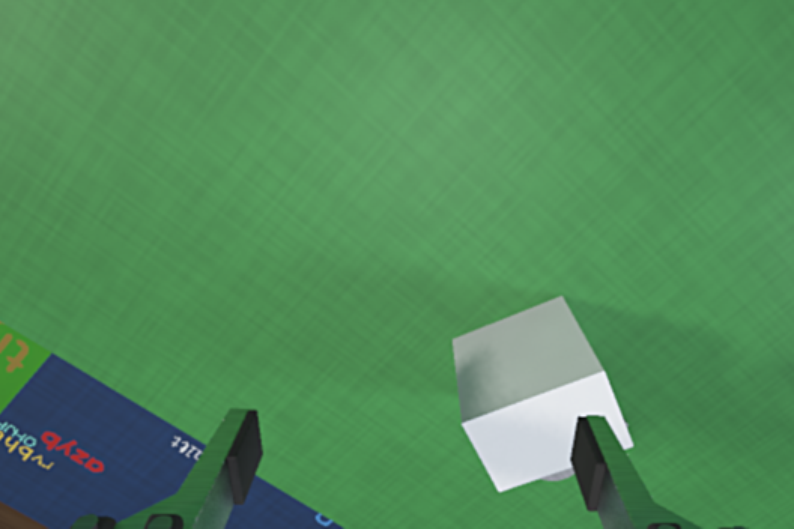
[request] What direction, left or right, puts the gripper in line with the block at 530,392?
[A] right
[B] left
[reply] [A] right
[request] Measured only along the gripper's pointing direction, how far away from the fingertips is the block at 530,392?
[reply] 0.025 m
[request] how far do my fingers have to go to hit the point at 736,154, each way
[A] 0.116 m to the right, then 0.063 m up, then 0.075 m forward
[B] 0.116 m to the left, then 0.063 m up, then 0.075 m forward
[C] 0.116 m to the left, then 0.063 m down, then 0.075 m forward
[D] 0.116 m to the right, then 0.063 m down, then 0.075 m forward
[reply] [A] 0.116 m to the right, then 0.063 m up, then 0.075 m forward
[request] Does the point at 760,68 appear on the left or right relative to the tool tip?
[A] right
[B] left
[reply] [A] right
